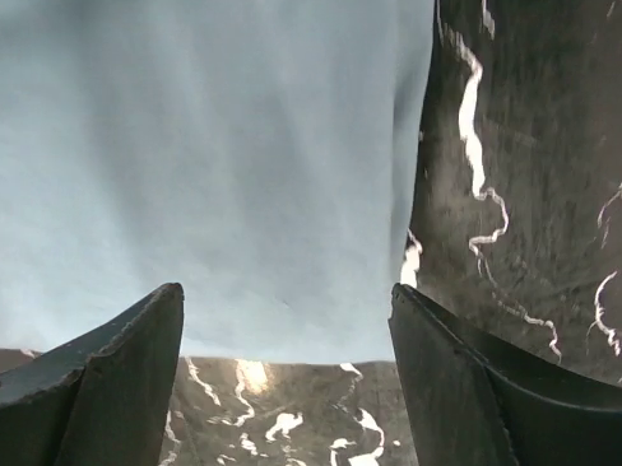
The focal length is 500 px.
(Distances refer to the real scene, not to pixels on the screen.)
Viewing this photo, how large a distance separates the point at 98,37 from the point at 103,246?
0.261 feet

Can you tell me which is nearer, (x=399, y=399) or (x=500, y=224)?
(x=500, y=224)

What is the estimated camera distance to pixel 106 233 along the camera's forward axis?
0.20 metres

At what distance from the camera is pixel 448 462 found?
9.6cm

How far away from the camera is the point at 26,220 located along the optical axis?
194 mm

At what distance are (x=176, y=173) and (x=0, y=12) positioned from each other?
0.08 m

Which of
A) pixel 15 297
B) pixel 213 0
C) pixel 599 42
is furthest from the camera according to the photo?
pixel 15 297

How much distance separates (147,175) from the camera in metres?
0.19

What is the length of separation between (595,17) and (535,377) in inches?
6.31

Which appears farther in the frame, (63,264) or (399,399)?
(399,399)

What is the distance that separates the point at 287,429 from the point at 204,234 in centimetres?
12.0

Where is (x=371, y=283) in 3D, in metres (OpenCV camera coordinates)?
(0.024, 0.020, 0.201)

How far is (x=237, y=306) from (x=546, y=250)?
0.432 ft

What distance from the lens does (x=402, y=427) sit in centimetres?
24.8

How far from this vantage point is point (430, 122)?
20.0cm

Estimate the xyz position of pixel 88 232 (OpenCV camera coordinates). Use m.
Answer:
(-0.089, 0.000, 0.196)

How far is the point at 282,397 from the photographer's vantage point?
0.814 ft

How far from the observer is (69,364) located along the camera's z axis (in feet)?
0.28

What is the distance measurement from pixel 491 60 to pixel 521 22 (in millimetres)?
16

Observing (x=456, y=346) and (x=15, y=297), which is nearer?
(x=456, y=346)

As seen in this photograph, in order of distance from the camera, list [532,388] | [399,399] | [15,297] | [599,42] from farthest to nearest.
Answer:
[399,399] > [15,297] > [599,42] > [532,388]

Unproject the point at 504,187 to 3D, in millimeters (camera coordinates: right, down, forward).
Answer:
(79, -18, 207)

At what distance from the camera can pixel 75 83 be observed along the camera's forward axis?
175 millimetres
